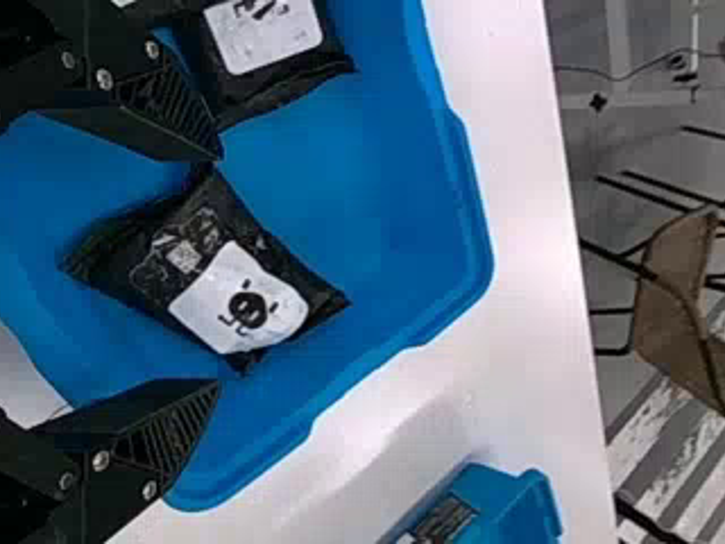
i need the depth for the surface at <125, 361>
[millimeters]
269 millimeters.
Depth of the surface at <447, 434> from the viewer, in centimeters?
47.0 centimeters.
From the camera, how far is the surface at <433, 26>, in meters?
0.350 meters.
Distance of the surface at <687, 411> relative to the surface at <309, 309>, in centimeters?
344.4 centimeters.
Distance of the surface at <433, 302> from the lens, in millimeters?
323 millimeters.
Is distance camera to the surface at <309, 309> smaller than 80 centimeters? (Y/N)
Y.
